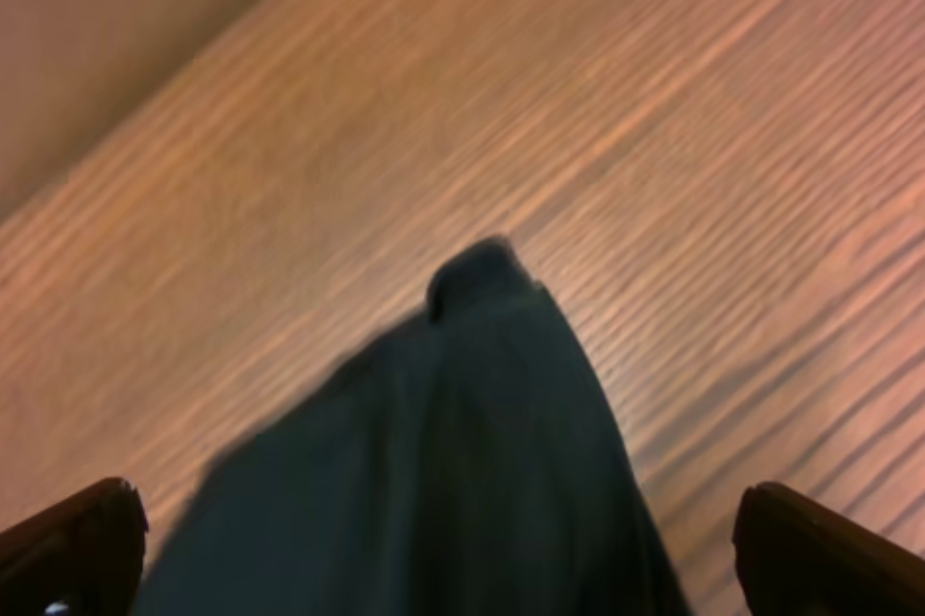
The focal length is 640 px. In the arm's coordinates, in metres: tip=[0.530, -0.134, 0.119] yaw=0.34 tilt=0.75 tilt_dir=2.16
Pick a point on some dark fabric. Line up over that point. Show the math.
Dark fabric: at (429, 511)
Spot straight below the gripper: (522, 496)
Gap right in the image ≈ -0.033 m
Gap up in the image ≈ -0.005 m
Image right, in the arm's axes = (cos(yaw), sin(yaw)) = (cos(0.34), sin(0.34)) = (0.943, 0.333)
Image up, in the arm's axes = (-sin(yaw), cos(yaw)) = (-0.333, 0.943)
Move = gap right * image right + gap up * image up = -0.033 * (0.943, 0.333) + (-0.005) * (-0.333, 0.943) = (-0.029, -0.016) m
Target = tip + move = (0.530, -0.134) + (-0.029, -0.016) = (0.501, -0.150) m
Length of the move = sqrt((-0.029)^2 + (-0.016)^2) = 0.033 m
Lined up before the move (within 0.02 m)? 0.033 >= 0.02, so no
